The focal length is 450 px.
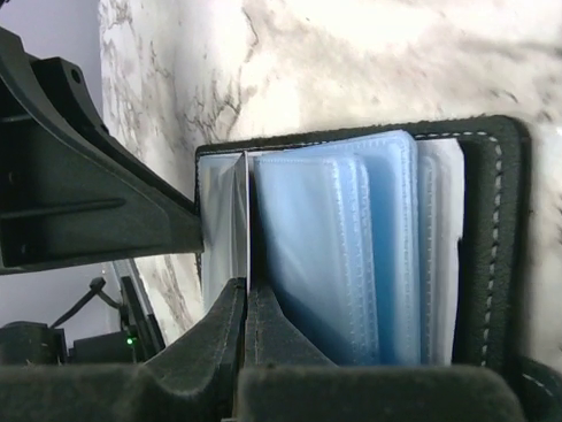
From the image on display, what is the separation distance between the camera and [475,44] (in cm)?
8.2

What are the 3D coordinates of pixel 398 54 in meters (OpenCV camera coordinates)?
(0.025, -0.034, 0.099)

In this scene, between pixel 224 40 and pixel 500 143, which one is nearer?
pixel 500 143

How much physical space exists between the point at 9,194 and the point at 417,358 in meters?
0.172

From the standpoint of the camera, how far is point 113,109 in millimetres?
466

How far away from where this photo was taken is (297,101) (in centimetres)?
13.8

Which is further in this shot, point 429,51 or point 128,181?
point 128,181

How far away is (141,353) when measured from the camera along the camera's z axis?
41.1cm

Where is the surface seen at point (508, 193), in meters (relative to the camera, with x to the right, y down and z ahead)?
(0.038, -0.003, 0.075)

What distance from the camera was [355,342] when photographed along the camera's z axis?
0.099m

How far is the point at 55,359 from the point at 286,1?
0.372 metres

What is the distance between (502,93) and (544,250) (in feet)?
0.089

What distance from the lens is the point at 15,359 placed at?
36.2cm

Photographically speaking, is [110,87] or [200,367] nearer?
[200,367]

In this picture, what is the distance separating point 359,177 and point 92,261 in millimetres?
132

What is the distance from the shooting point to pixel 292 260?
0.120 metres

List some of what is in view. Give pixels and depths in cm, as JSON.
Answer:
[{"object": "blue sleeves", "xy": [359, 238], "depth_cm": 9.5}]

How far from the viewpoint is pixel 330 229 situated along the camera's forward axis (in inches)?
4.07
